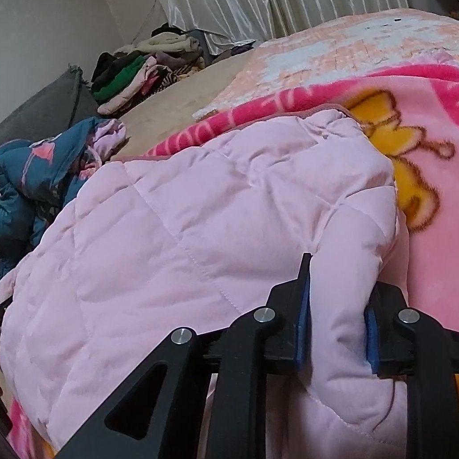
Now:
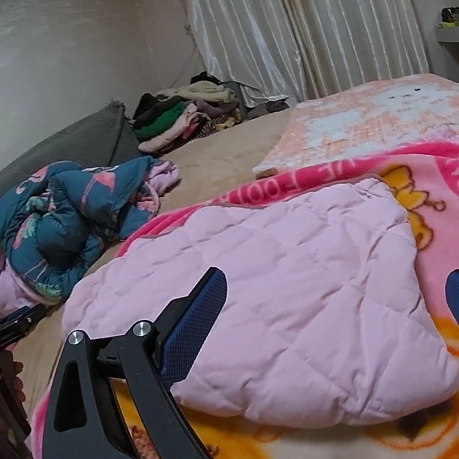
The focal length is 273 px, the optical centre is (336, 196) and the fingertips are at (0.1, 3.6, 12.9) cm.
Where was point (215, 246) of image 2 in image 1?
[91, 225]
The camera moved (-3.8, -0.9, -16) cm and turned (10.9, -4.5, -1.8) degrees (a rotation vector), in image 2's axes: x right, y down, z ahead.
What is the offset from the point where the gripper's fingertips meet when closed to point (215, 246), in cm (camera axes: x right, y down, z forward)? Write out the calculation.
In image 1: (91, 225)
Lens distortion: too large to triangulate
Depth: about 30.7 cm
Right of the camera: about -14.7 cm
Down from the camera: about 6.1 cm
Offset = (right, down, depth) - fingertips = (-14.7, 6.1, 30.7) - (0.1, 3.6, 12.9) = (-14.8, 2.5, 17.8) cm
Between the fingers? no
